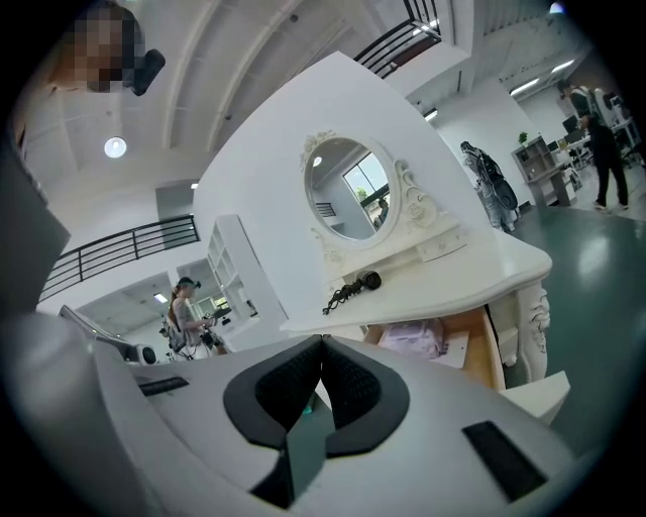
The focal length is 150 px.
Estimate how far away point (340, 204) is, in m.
0.81
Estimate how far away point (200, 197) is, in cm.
232.9
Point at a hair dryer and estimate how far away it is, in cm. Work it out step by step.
Location: (354, 288)
Edges: (329, 300), (378, 274)
Size in the image = √((378 − 329)² + (300 − 274)²) = 55 px
Physical size ≈ 22.1 cm
Depth = focal length × physical size ÷ size in the image = 150 × 22.1 ÷ 55 = 60.3 cm
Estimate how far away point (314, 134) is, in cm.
70.2
